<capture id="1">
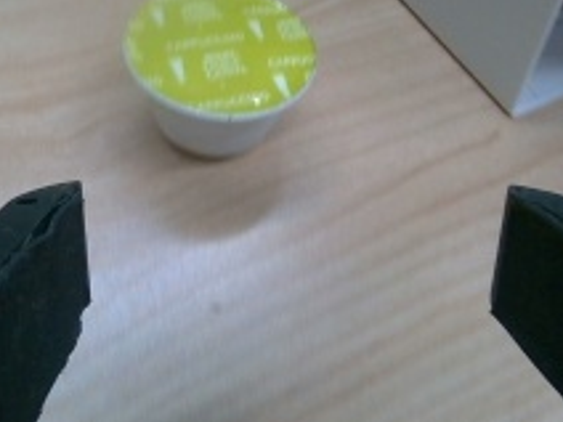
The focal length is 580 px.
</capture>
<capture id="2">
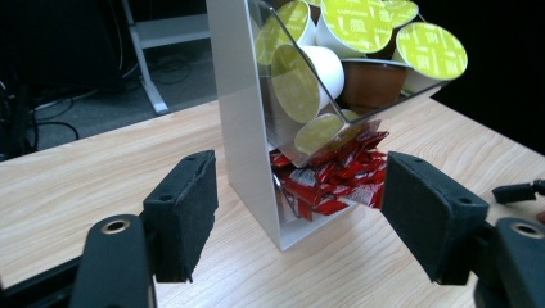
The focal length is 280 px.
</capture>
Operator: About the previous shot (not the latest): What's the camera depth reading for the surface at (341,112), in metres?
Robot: 0.201
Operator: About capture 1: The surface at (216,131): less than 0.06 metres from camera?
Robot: No.
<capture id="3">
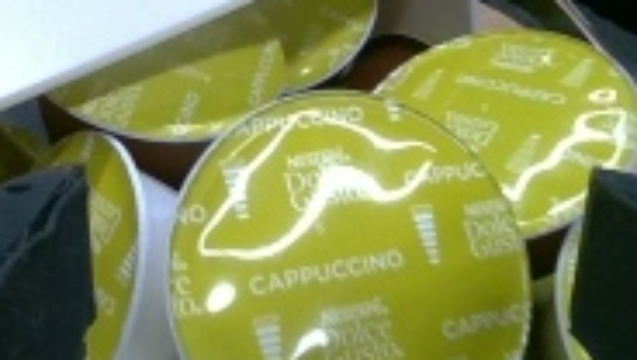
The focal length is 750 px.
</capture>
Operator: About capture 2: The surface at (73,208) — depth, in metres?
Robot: 0.346
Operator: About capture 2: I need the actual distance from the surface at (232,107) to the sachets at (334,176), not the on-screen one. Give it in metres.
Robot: 0.120
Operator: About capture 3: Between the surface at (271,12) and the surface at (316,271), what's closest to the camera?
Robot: surface at (316,271)
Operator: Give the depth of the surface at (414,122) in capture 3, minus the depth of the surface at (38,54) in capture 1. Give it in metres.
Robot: -0.077
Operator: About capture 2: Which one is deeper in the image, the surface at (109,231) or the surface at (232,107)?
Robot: surface at (232,107)
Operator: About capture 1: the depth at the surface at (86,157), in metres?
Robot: 0.171
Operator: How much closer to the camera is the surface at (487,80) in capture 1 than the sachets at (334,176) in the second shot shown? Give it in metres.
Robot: 0.051
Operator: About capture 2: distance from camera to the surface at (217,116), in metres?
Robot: 0.501
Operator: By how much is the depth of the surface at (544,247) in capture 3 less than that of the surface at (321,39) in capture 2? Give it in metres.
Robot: 0.058
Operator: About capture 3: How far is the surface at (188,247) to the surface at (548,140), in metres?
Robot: 0.069
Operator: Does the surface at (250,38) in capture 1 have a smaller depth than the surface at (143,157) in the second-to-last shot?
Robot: Yes.
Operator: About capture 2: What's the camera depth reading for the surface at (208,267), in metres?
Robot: 0.298
